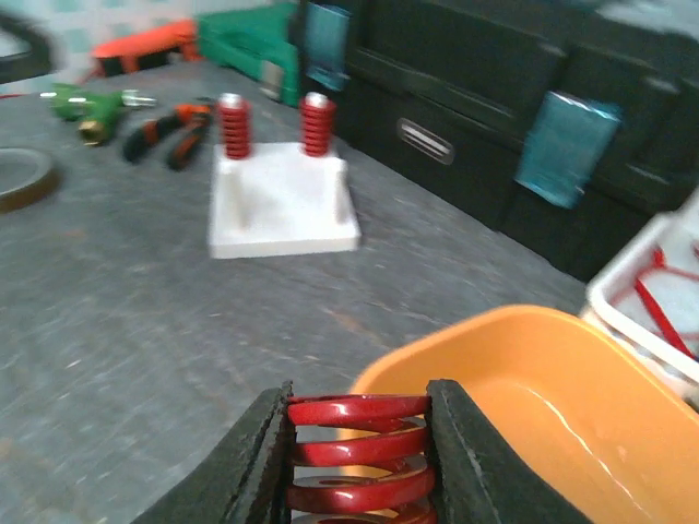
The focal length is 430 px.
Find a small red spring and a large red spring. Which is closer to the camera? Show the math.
Small red spring: pixel (234, 109), depth ~ 38.8 cm
Large red spring: pixel (335, 499), depth ~ 7.5 cm
Depths: 7.5 < 38.8
Answer: large red spring
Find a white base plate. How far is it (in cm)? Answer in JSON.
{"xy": [280, 201], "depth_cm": 37.7}
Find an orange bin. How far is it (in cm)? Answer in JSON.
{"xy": [593, 423], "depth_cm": 23.9}
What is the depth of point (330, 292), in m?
0.324
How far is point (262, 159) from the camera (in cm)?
42.3
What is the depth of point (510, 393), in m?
0.264
